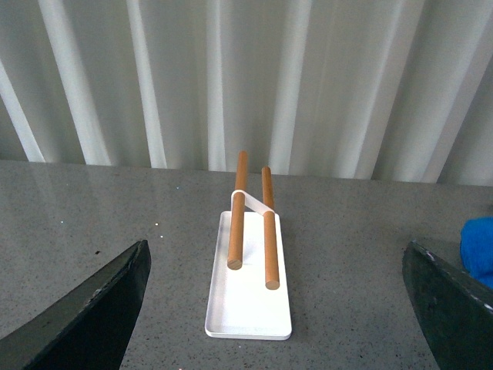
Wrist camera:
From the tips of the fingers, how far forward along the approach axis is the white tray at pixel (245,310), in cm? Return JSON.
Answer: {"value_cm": 18.5}
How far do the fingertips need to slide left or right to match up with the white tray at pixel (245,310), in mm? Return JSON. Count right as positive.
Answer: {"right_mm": -10}
